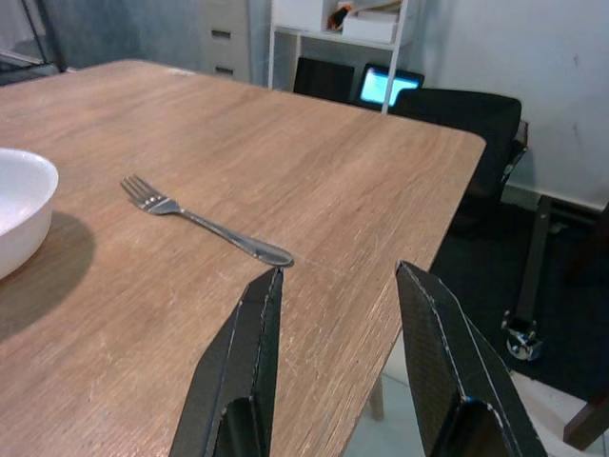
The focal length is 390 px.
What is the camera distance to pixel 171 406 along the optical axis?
19.0 centimetres

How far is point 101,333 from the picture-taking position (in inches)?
8.80

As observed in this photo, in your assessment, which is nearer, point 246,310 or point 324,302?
point 246,310

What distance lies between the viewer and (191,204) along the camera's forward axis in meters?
0.335

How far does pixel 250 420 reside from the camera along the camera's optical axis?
68mm

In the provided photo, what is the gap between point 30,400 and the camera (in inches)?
7.52

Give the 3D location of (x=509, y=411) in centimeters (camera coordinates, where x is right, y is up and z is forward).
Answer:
(3.3, -3.0, 6.3)

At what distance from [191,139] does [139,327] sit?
0.272 meters

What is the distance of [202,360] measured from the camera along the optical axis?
75 millimetres

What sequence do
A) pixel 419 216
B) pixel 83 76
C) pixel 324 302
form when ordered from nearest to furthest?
1. pixel 324 302
2. pixel 419 216
3. pixel 83 76

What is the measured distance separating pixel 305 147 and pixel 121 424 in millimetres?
328

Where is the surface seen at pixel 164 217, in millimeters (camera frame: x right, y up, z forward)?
(-118, 9, 318)

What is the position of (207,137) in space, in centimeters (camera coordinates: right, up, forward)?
(-11.7, 10.5, 44.9)

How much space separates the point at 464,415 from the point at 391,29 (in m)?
1.397

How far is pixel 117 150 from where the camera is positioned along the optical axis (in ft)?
1.361

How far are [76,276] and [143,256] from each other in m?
0.043

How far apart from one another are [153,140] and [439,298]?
42.4 centimetres

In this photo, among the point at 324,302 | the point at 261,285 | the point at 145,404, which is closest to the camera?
the point at 261,285

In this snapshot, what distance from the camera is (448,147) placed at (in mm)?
452

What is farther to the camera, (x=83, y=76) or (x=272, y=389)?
(x=83, y=76)

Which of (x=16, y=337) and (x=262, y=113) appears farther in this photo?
(x=262, y=113)

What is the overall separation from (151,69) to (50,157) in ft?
1.135

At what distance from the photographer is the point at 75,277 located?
10.18 inches
